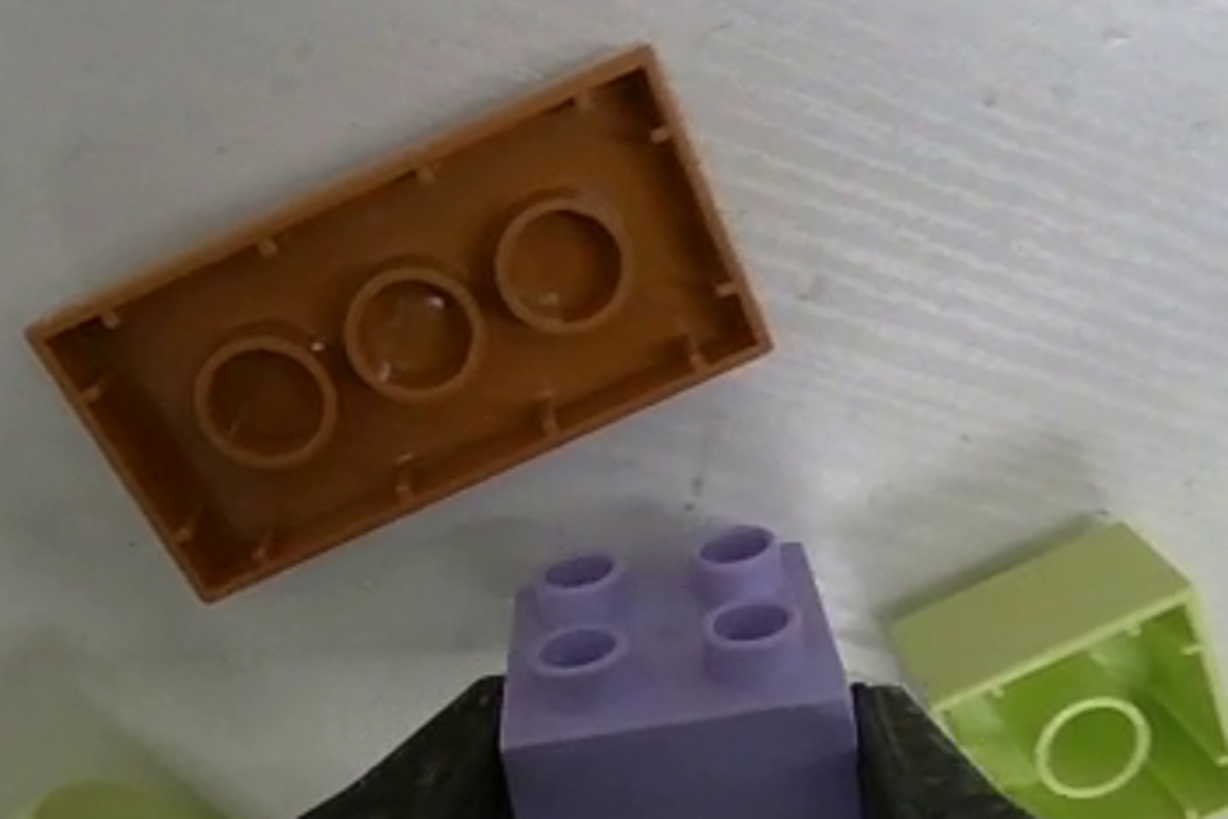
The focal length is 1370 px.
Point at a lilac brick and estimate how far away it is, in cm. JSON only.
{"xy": [680, 719], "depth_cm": 12.5}
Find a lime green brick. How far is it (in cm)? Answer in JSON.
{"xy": [1061, 666], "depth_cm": 15.3}
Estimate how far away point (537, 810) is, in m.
0.127
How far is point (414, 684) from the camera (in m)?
0.159
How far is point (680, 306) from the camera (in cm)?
13.9
